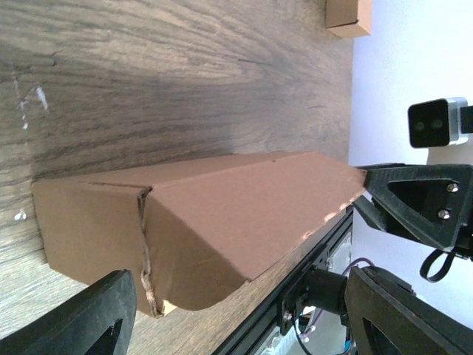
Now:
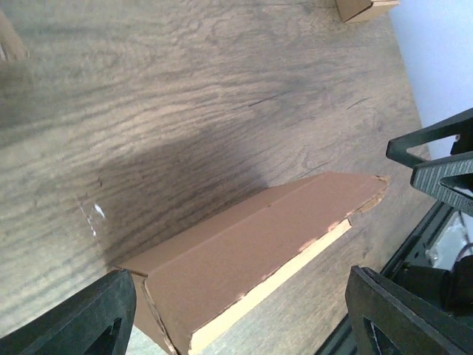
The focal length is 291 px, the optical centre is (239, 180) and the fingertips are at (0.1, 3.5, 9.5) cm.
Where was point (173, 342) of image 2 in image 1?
[156, 287]
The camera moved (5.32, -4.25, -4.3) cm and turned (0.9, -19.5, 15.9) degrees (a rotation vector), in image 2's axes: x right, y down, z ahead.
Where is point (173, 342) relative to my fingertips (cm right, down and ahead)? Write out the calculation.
Match in image 1: (156, 287)
Lens distortion: small
With the camera's turn undone = (156, 287) rotated by (-0.9, 19.5, -15.9) degrees = (288, 295)
Parallax in x = 288 − 173 = 115 px
Pixels from centre = 288 − 239 = 49 px
Depth = (focal length × move right − pixels from centre × move ahead) ÷ parallax = (291 × 5.32 − 49 × (-4.3)) ÷ 115 = (1548.12 − (-210.7)) ÷ 115 = 1758.82 ÷ 115 = 15.3 cm
Right of the camera = (x − centre x) × depth ÷ focal length = (173 − 239) × 15.3 ÷ 291 = -3.5 cm
Down from the camera = (y − centre y) × depth ÷ focal length = (342 − 180) × 15.3 ÷ 291 = 8.5 cm
From the fingertips = (right, down, depth) − fingertips = (-3.5, 8.5, 15.3) − (0.1, 3.5, 9.5) = (-3.6, 5.0, 5.8) cm
If I closed now, would that point be between the fingertips? no
